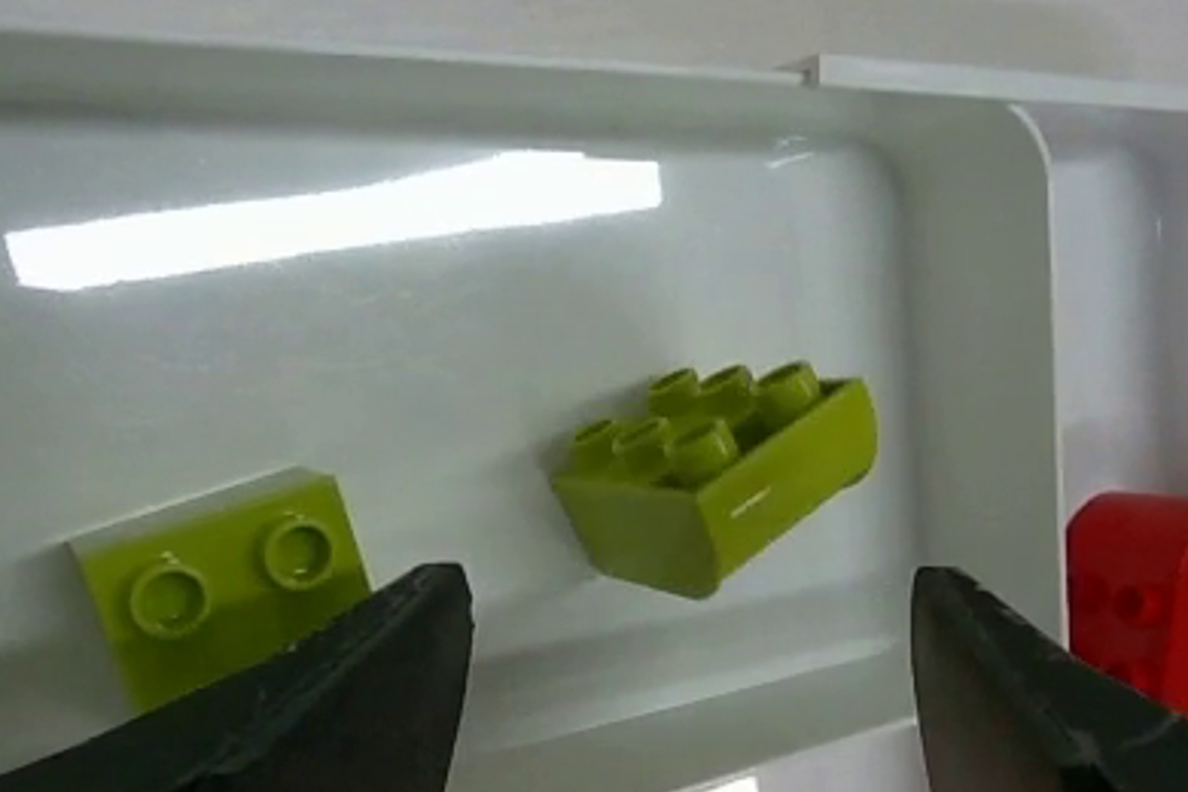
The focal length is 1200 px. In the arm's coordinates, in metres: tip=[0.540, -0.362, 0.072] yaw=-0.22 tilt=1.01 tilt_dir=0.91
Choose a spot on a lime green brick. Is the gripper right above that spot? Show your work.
Lime green brick: pixel (674, 491)
Where the gripper would land: (645, 579)
Error right in the picture ≈ 0.000 m
Error up in the picture ≈ 0.012 m
Picture right, in the arm's axes = (cos(yaw), sin(yaw)) = (cos(-0.22), sin(-0.22)) = (0.976, -0.218)
Picture up, in the arm's axes = (-sin(yaw), cos(yaw)) = (0.218, 0.976)
Move = error right × picture right + error up × picture up = 0.000 × (0.976, -0.218) + 0.012 × (0.218, 0.976) = (0.003, 0.012) m
New position = tip + move = (0.540, -0.362) + (0.003, 0.012) = (0.543, -0.350) m
Length of the move = √(0.003² + 0.012²) = 0.012 m
Lined up (within 0.02 m)? 0.012 < 0.02, so yes
